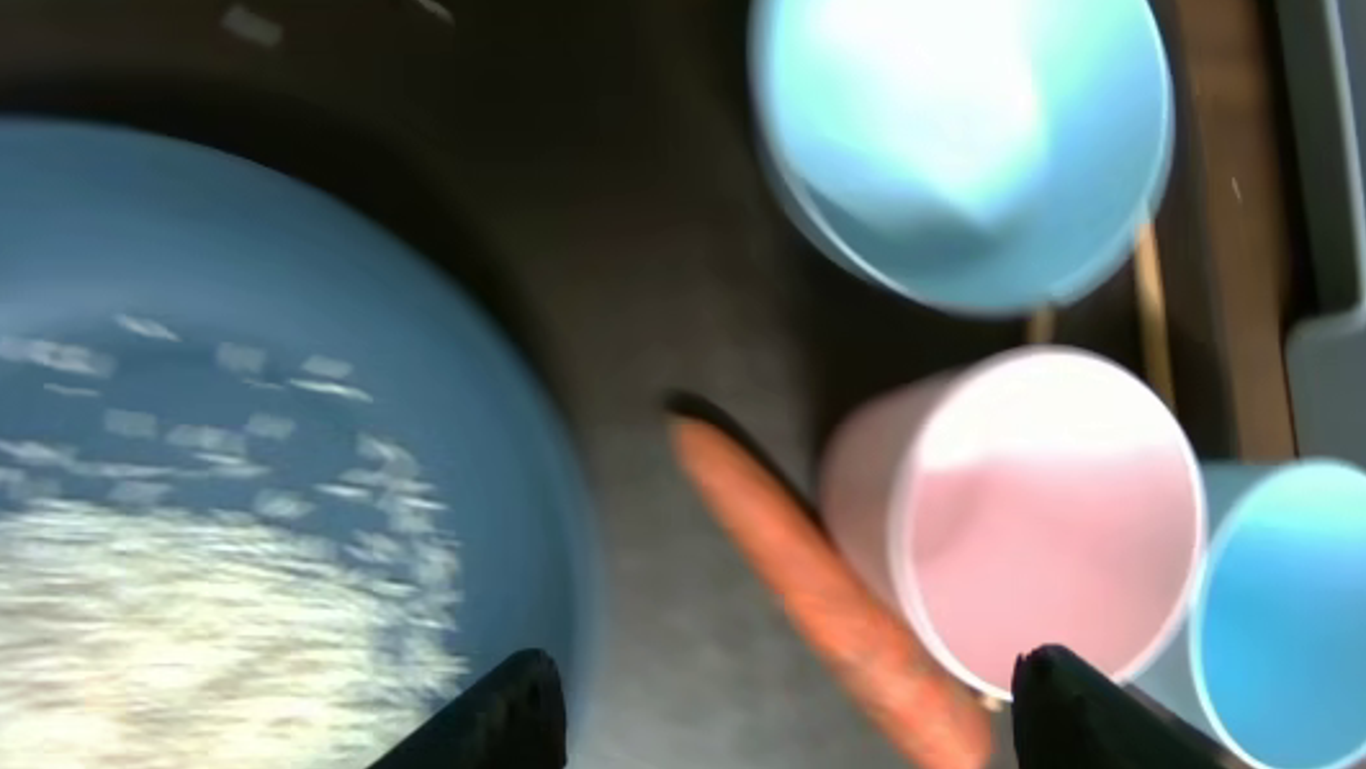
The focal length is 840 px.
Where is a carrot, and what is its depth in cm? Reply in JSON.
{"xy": [901, 687], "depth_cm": 23.2}
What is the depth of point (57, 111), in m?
0.197
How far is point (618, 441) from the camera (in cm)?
23.4
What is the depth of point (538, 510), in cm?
19.4
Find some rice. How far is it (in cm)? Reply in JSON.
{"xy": [204, 667], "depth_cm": 19.8}
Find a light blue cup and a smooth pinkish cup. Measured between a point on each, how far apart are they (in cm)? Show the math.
Light blue cup: pixel (1290, 664), depth: about 22.5 cm
Smooth pinkish cup: pixel (1009, 479), depth: about 23.9 cm
Difference in the image plane: about 8.8 cm
Depth difference = 23.9 - 22.5 = 1.4 cm
Distance = sqrt(difference in the image plane^2 + depth difference^2) = sqrt(8.8^2 + 1.4^2) = 8.9 cm
